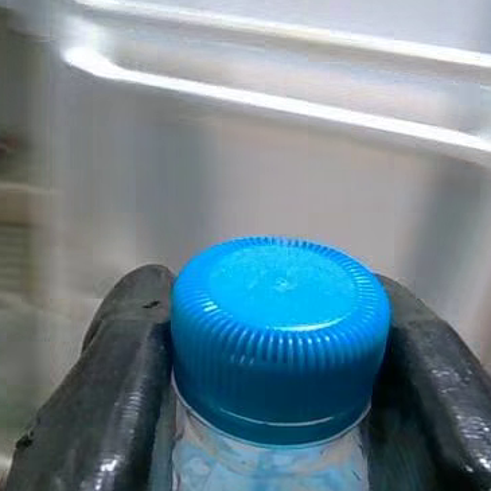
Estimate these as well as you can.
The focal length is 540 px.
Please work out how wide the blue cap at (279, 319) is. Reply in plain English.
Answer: A gripper closing on the blue cap at (279, 319) needs an opening of about 2.8 centimeters.
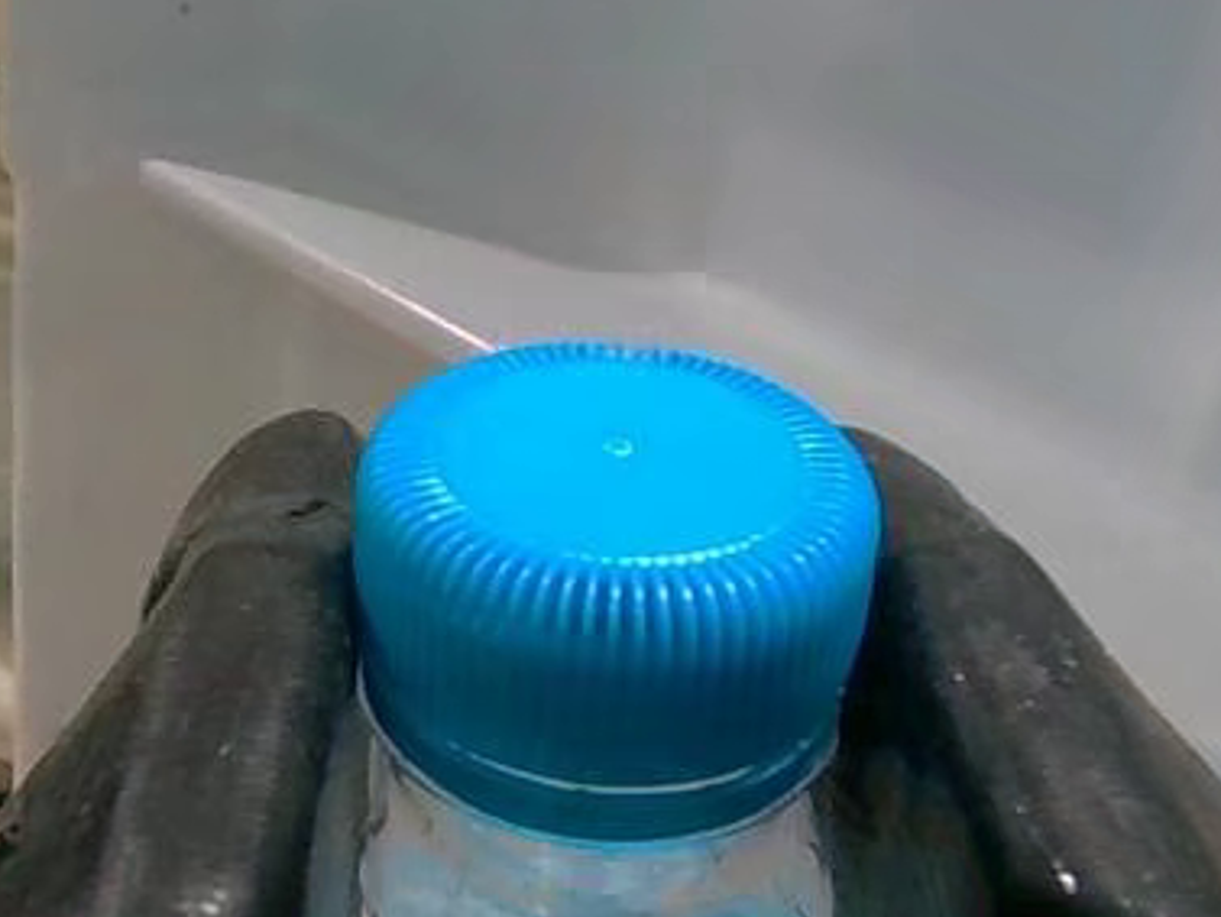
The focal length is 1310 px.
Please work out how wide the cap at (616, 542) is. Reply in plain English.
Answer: A gripper closing on the cap at (616, 542) needs an opening of about 2.8 centimeters.
